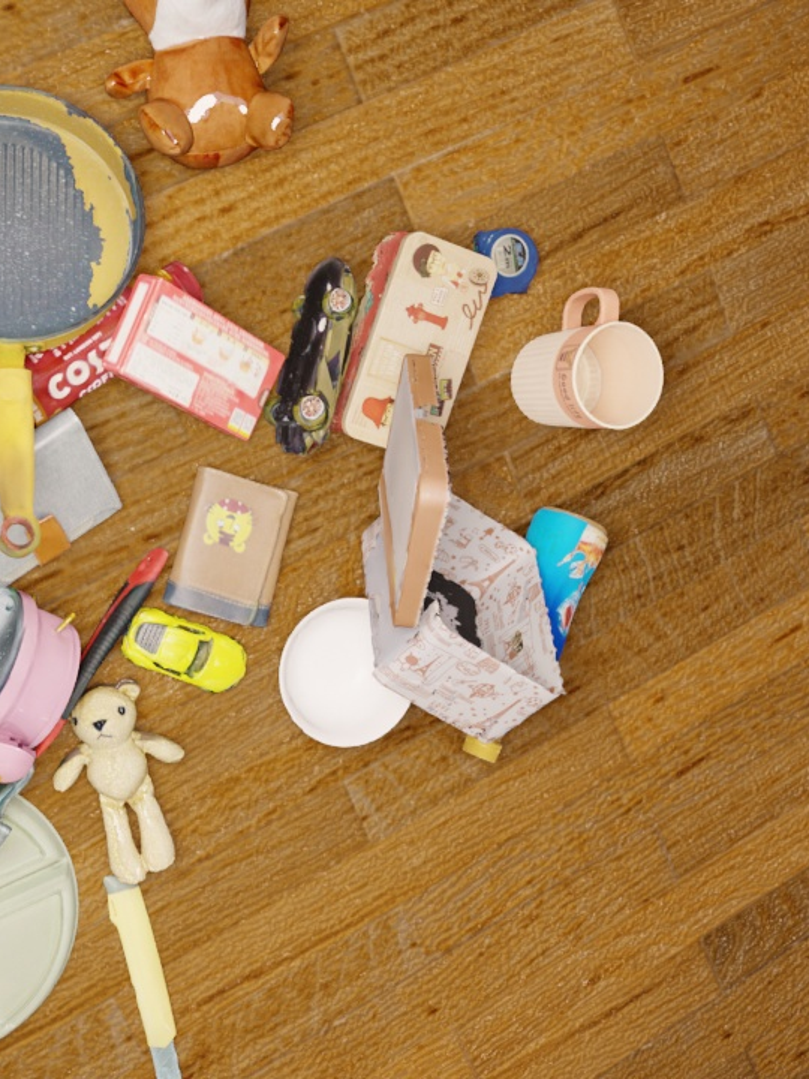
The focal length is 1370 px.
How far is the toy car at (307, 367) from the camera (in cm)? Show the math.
Edges: (336, 258), (292, 454)
Actual size ≈ 15.8 cm
Apparent size = √((336 − 292)² + (454 − 258)²) = 201 px
Depth = focal length × actual size ÷ apparent size = 1370 × 15.8 ÷ 201 = 107.7 cm
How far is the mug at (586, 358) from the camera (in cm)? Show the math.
Edges: (511, 367), (663, 367)
Actual size ≈ 12.5 cm
Apparent size = 663 − 511 = 152 px
Depth = focal length × actual size ÷ apparent size = 1370 × 12.5 ÷ 152 = 112.7 cm
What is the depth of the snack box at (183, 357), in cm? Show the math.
Edges: (119, 317), (268, 393)
Actual size ≈ 12.6 cm
Apparent size = √((268 − 119)² + (393 − 317)²) = 167 px
Depth = focal length × actual size ÷ apparent size = 1370 × 12.6 ÷ 167 = 103.4 cm
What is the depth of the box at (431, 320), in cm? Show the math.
Edges: (443, 239), (374, 446)
Actual size ≈ 17.6 cm
Apparent size = √((443 − 374)² + (446 − 239)²) = 218 px
Depth = focal length × actual size ÷ apparent size = 1370 × 17.6 ÷ 218 = 110.6 cm
